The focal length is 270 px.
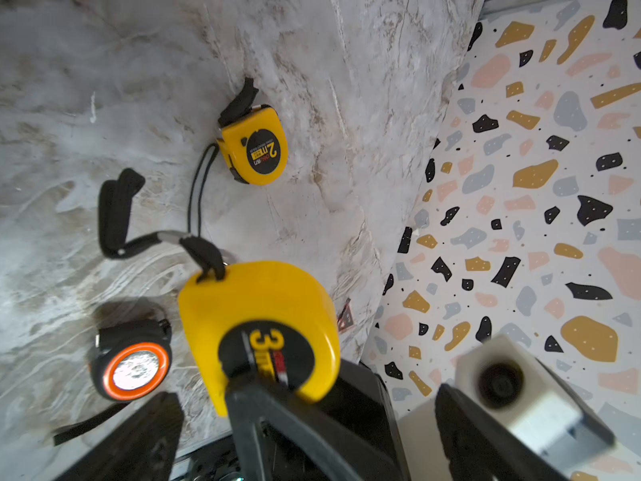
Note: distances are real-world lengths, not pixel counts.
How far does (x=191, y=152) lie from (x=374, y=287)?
386 millimetres

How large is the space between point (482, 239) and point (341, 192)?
1.025 ft

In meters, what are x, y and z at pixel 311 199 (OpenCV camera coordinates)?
(-0.012, -0.046, 0.330)

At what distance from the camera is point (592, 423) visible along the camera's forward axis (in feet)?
0.31

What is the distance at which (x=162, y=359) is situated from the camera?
214 mm

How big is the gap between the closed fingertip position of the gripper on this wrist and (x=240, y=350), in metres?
0.03

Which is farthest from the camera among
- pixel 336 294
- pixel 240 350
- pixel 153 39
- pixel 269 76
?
pixel 336 294

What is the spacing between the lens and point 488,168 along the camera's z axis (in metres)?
0.52

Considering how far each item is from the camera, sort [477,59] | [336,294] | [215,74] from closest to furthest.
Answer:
[215,74]
[336,294]
[477,59]

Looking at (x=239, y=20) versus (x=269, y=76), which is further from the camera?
(x=269, y=76)

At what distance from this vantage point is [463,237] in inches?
20.89

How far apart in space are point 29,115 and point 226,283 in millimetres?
169

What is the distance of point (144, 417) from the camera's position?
0.242ft

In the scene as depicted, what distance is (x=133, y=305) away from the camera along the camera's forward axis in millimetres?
219

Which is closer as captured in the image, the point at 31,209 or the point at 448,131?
the point at 31,209

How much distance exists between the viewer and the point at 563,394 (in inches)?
3.99

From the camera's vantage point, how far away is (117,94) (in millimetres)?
178

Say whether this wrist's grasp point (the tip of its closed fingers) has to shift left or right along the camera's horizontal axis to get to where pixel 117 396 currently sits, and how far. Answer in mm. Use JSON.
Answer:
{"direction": "left", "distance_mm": 151}

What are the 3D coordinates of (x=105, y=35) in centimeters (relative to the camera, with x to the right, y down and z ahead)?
(-13.4, -11.9, 16.7)

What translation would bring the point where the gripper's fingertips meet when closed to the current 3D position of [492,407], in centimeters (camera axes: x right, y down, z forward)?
(7.4, 1.0, 1.8)

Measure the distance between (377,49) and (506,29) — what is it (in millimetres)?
352

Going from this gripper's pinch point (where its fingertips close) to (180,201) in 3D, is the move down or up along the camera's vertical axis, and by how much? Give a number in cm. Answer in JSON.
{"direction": "up", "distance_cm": 8.4}

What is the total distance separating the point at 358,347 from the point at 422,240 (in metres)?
0.25

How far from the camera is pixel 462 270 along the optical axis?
20.69 inches

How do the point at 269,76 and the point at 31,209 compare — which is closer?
the point at 31,209

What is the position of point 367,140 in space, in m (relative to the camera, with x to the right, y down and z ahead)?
(0.063, -0.126, 0.373)

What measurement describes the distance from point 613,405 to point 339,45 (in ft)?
1.91
